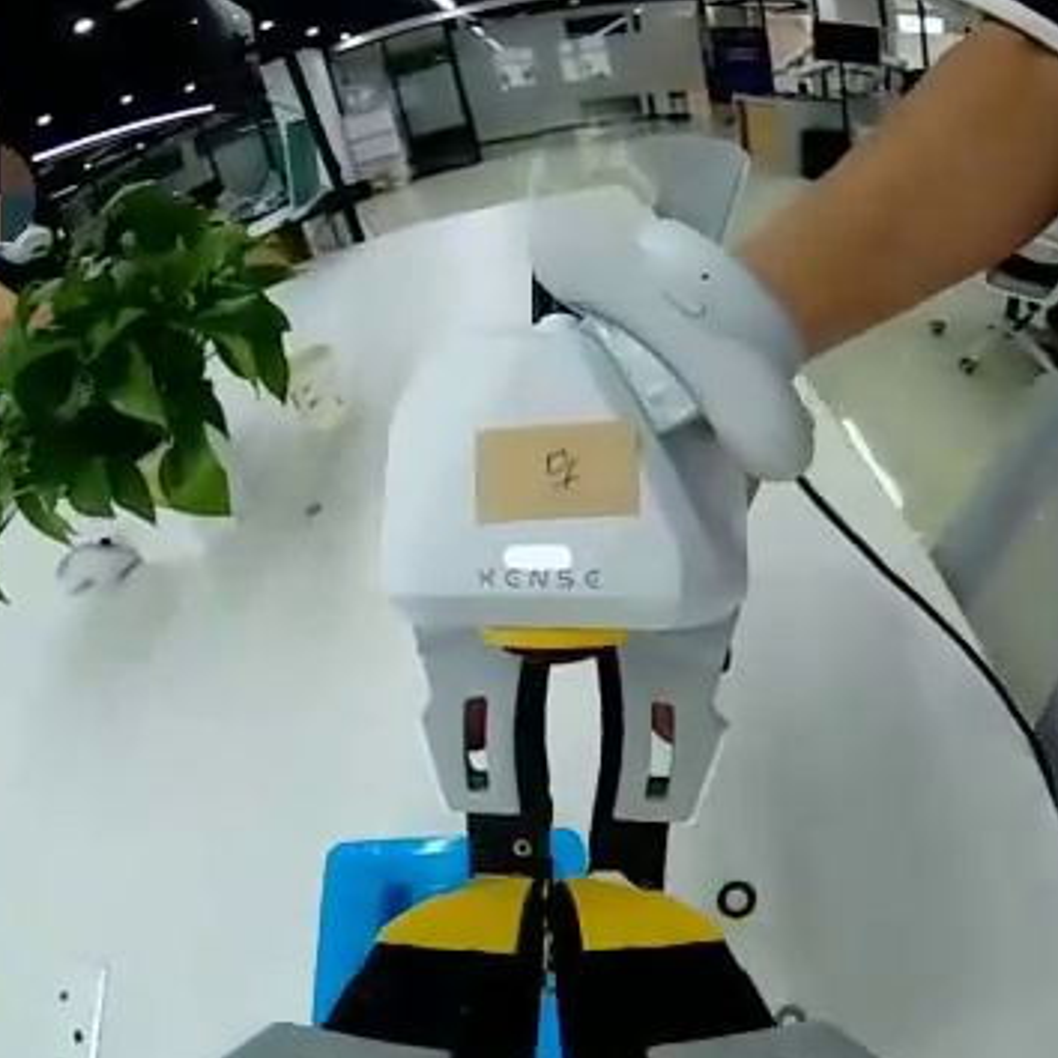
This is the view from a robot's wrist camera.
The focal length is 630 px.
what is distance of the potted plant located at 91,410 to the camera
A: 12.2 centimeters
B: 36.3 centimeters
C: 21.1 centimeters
B
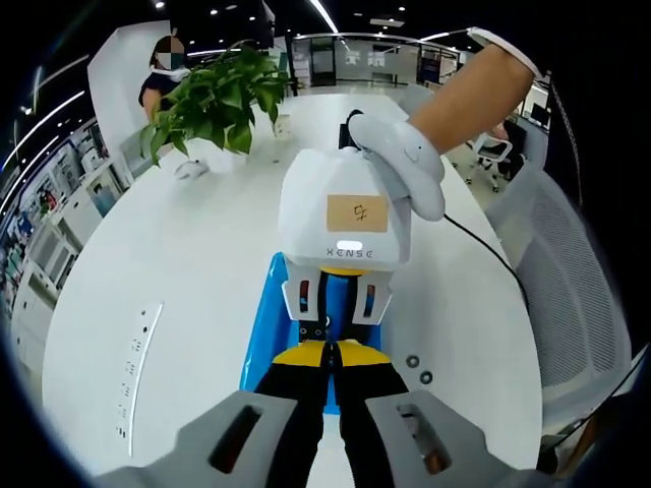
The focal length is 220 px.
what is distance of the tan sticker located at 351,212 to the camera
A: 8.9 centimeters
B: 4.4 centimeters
A
